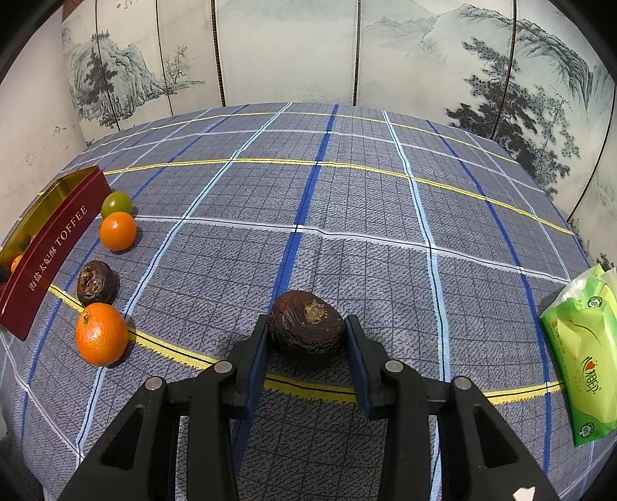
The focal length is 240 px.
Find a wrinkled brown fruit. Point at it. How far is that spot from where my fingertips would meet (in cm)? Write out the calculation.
Where the fingertips would meet: at (308, 327), depth ≈ 12.9 cm
Wrinkled brown fruit: at (305, 326), depth ≈ 10.0 cm
Ahead = object depth - fingertip depth = 10.0 - 12.9 = -2.9 cm
Right of the fingertips ≈ -0.2 cm
Down from the fingertips ≈ -0.8 cm
Straight-line distance = √(ahead² + right² + down²) = √((-2.9)² + (-0.2)² + (-0.8)²) = 3.0 cm
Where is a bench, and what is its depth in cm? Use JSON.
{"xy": [386, 231], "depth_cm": 17.6}
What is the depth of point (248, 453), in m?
0.08
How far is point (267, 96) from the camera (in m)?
0.70
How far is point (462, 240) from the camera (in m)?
0.17
